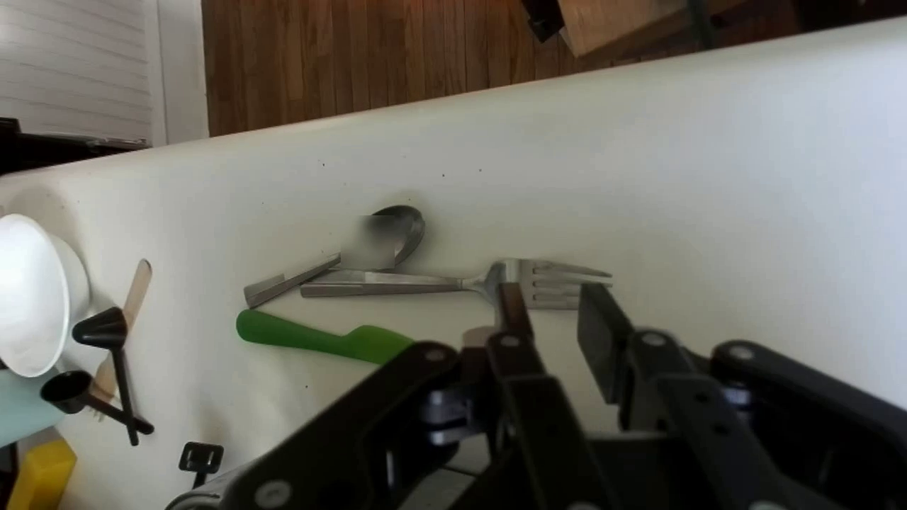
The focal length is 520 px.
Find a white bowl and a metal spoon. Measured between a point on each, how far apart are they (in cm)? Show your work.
White bowl: pixel (42, 270), depth ≈ 45.0 cm
Metal spoon: pixel (407, 231), depth ≈ 28.9 cm
Difference in the image plane ≈ 33.2 cm
Depth difference = 45.0 - 28.9 = 16.1 cm
Total distance = sqrt(difference in the image plane^2 + depth difference^2) = sqrt(33.2^2 + 16.1^2) = 36.9 cm
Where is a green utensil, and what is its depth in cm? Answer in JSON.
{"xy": [373, 344], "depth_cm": 31.8}
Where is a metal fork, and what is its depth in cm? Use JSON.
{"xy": [549, 280], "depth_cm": 26.8}
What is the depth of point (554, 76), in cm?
121.3
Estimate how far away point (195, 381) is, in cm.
39.8
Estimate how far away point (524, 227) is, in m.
0.272
